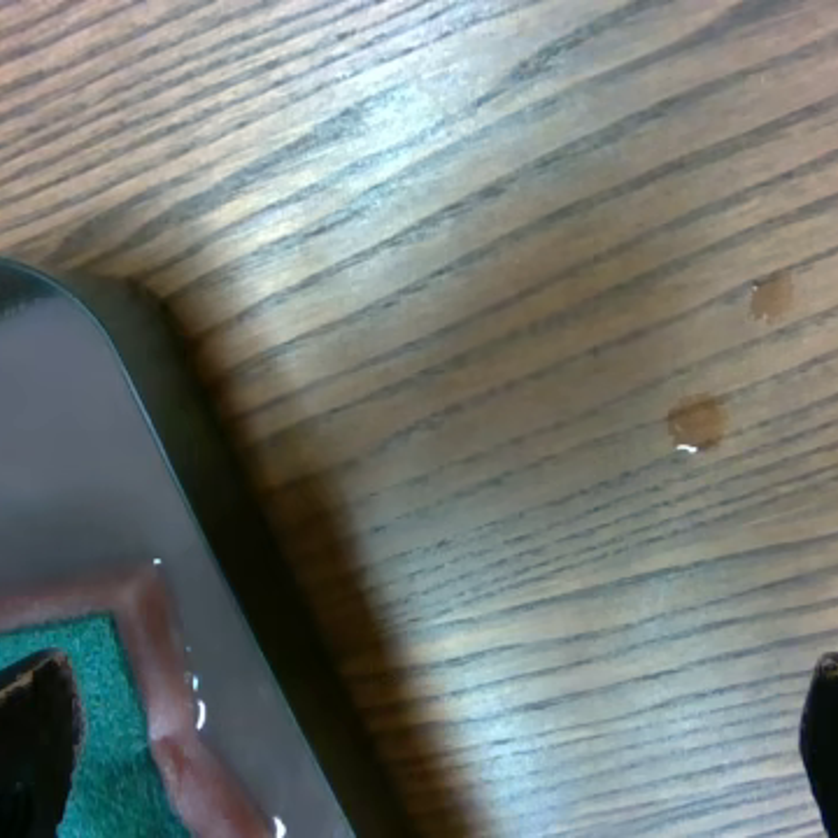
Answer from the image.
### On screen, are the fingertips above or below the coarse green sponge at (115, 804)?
above

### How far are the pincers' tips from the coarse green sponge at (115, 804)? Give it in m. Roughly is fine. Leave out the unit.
0.12

